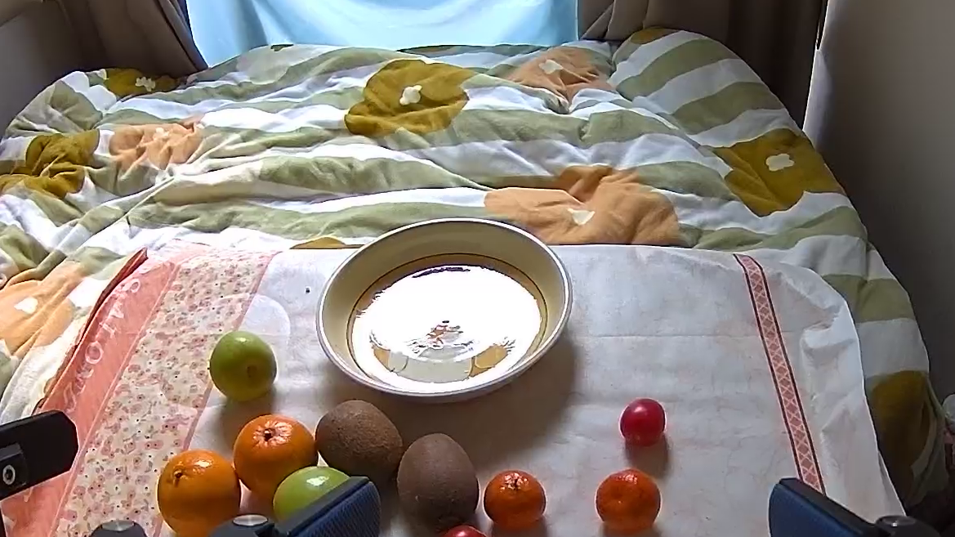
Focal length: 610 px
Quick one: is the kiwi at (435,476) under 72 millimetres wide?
Yep.
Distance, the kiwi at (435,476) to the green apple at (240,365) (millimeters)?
183 millimetres.
